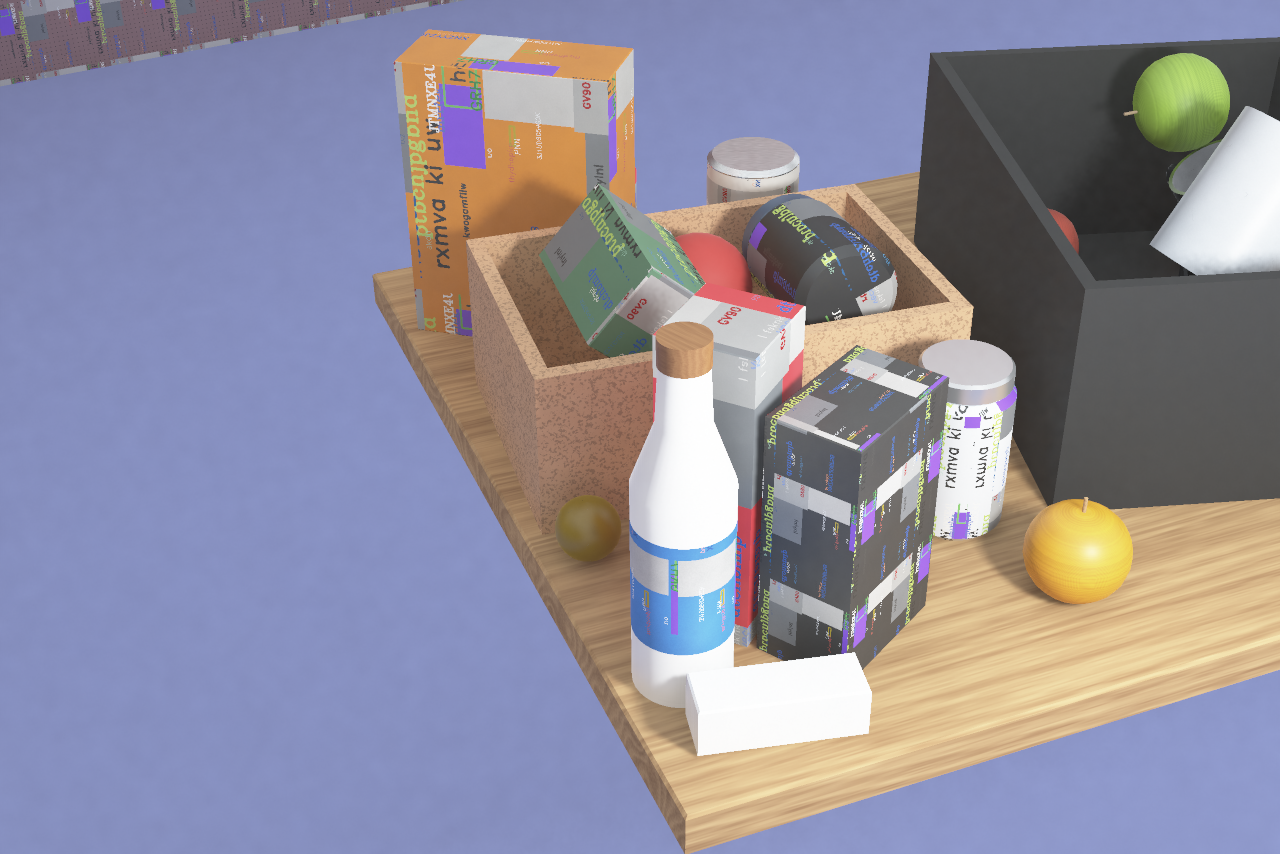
Of the box located at <503, 148> and the block located at <777, 703>, the one nearer the lens is the block.
The jar located at <973, 435> has a depth from the camera of 1.1 m.
The depth at the point at <255, 621> is 2.4 m.
